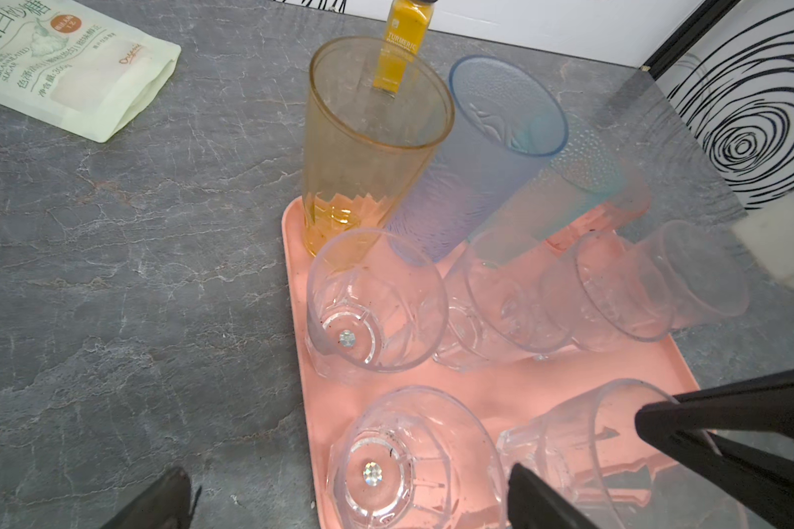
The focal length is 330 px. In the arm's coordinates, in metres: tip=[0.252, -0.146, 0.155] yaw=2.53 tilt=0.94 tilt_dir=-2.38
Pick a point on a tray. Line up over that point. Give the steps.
Tray: pixel (486, 395)
Where the gripper would land: (290, 473)
Error right in the image: about 0.158 m
Error up in the image: about 0.051 m
Image right, in the arm's axes = (cos(yaw), sin(yaw)) = (cos(2.53), sin(2.53)) = (-0.819, 0.574)
Image up, in the arm's axes = (-sin(yaw), cos(yaw)) = (-0.574, -0.819)
Move = error right * image right + error up * image up = 0.158 * (-0.819, 0.574) + 0.051 * (-0.574, -0.819) = (-0.159, 0.049) m
New position = tip + move = (0.252, -0.146) + (-0.159, 0.049) = (0.093, -0.097) m
Distance to move = sqrt((-0.159)^2 + 0.049^2) = 0.166 m
Lined up to begin with (within 0.02 m)? 0.166 >= 0.02, so no
